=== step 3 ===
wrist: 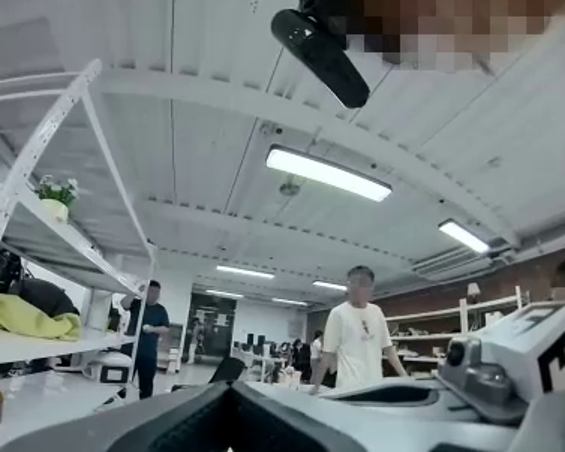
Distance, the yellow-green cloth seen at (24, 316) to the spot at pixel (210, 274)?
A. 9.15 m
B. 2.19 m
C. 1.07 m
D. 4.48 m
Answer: D.
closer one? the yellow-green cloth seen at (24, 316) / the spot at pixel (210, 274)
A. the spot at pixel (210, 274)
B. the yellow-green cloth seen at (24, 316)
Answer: B.
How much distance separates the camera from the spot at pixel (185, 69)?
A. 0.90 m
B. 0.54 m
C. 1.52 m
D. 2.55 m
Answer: C.
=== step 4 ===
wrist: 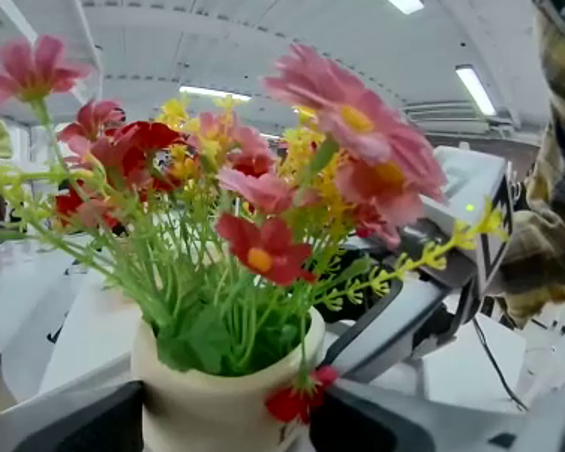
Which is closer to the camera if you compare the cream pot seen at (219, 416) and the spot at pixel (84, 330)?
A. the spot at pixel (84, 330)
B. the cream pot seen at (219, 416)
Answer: B.
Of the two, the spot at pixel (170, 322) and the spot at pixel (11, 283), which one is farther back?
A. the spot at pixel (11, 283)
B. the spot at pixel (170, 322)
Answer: A.
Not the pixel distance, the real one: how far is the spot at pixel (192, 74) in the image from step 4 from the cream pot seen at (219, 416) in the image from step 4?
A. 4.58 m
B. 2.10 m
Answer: A.
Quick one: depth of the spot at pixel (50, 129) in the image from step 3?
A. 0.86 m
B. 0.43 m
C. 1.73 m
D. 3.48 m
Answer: B.
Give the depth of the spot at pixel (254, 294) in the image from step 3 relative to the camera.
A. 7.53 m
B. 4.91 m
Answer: B.
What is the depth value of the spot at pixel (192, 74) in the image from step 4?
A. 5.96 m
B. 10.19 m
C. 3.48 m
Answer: C.
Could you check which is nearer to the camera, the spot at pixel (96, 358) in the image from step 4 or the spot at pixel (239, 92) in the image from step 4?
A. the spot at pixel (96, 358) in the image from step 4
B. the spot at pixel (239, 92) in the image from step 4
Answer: A.
